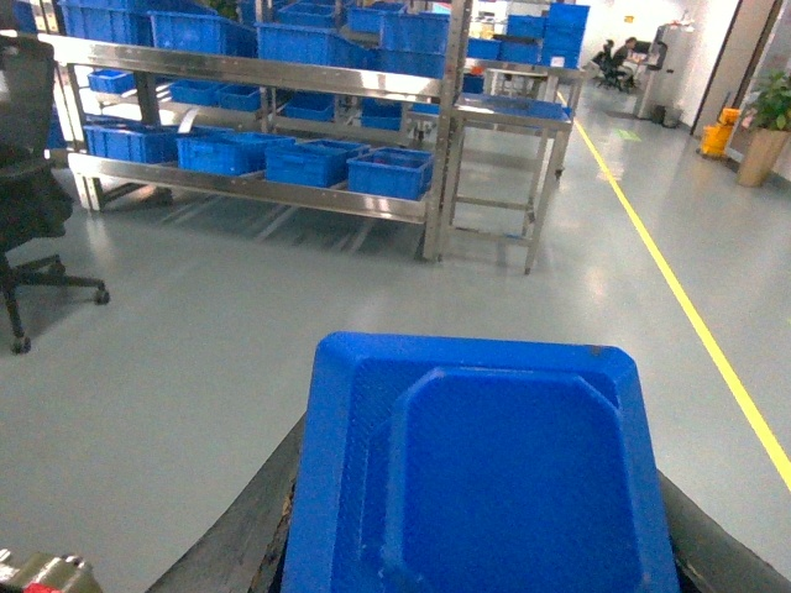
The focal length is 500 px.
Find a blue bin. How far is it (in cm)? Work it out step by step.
Position in the image: (388, 172)
Opposite edges: (349, 167), (430, 177)
Size in pixels = √((430 - 349)² + (177 - 167)²) = 82 px
Physical size ≈ 41.5 cm
Depth = focal length × physical size / size in pixels = 500 × 41.5 / 82 = 253.0 cm
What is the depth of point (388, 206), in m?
2.392
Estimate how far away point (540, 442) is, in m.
0.066
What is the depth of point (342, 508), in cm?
6.2
